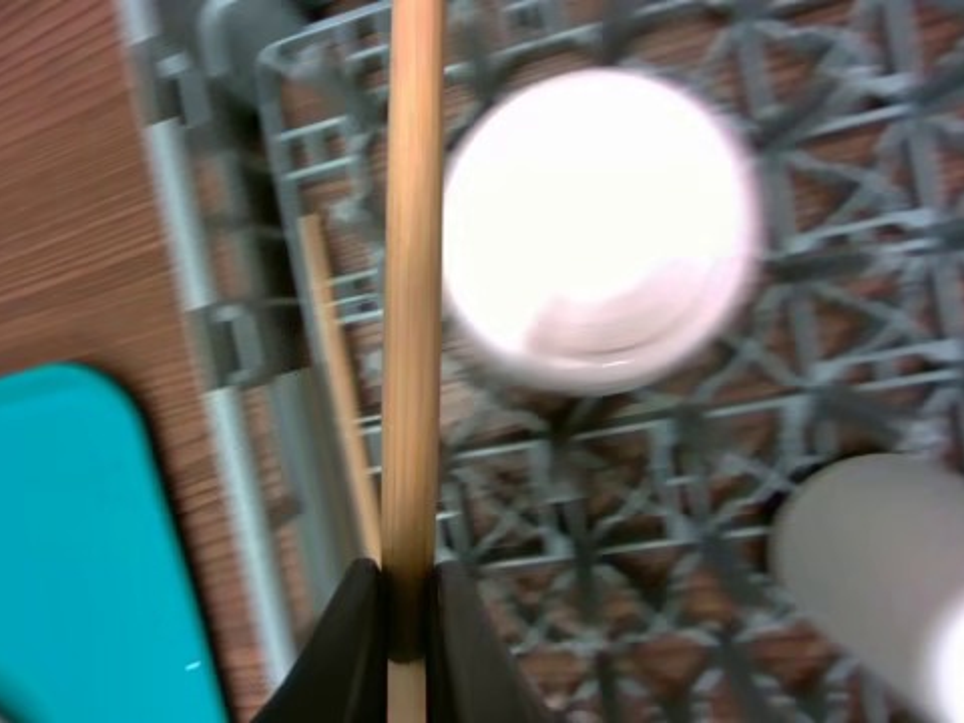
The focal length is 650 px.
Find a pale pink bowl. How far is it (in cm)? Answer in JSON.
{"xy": [601, 221], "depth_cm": 20.1}
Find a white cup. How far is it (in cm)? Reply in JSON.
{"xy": [922, 585], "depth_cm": 18.0}
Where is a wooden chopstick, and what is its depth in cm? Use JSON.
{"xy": [412, 242], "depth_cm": 8.3}
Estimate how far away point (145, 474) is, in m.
0.339
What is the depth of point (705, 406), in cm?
27.5
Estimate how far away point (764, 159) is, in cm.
25.8
